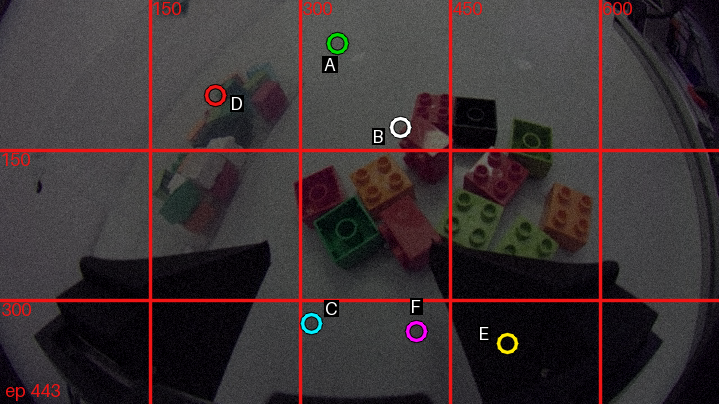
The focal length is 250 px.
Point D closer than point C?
no
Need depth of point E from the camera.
About 5 cm.
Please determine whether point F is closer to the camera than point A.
yes
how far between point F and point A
roughly 36 cm
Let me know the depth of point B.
Estimated at 20 cm.
